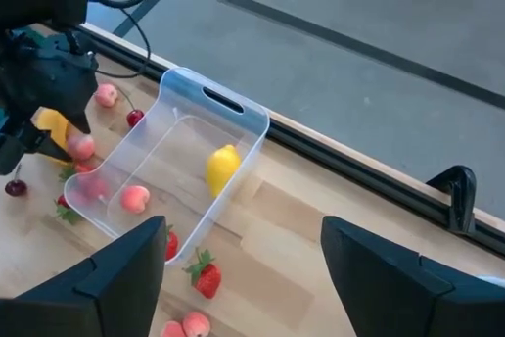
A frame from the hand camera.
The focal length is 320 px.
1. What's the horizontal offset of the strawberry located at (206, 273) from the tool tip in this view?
left 0.030 m
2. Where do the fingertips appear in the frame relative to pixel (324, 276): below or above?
above
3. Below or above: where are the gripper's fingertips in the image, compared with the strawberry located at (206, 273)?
above
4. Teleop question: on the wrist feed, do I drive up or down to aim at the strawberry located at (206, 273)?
down
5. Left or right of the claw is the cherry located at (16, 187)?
left
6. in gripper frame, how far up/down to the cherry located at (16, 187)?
down 0.091 m
